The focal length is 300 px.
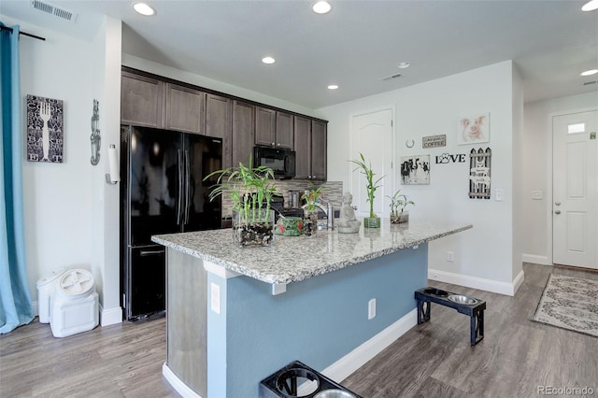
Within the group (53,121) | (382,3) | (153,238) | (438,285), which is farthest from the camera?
(438,285)

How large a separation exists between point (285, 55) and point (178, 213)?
77.9 inches

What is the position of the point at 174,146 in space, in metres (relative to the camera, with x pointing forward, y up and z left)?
(2.88, 0.50, 1.19)

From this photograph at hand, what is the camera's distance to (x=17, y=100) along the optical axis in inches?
102

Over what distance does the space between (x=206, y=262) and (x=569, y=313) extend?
345 centimetres

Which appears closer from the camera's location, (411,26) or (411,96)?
(411,26)

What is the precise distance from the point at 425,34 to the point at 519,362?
2.74 metres

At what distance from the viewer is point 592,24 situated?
2.61 meters

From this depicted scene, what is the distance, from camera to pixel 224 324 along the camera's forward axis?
132cm

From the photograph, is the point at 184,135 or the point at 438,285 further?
the point at 438,285

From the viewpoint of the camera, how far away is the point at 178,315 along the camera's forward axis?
1757 mm

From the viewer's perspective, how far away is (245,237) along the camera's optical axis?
149cm

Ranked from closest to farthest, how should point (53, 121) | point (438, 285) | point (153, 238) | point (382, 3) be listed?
1. point (153, 238)
2. point (382, 3)
3. point (53, 121)
4. point (438, 285)

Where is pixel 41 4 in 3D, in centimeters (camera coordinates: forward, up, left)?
(241, 155, 205)

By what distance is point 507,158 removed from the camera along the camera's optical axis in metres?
3.43

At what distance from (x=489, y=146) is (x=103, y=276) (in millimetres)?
4236

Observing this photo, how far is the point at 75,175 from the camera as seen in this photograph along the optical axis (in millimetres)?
3010

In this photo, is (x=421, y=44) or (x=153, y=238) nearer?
(x=153, y=238)

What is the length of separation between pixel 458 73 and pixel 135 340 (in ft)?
14.5

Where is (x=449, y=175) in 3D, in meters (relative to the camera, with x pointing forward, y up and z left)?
(3.86, 0.30, -1.93)

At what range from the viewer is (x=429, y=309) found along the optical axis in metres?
2.67

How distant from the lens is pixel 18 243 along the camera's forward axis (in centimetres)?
260

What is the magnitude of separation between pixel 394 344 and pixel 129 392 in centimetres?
178
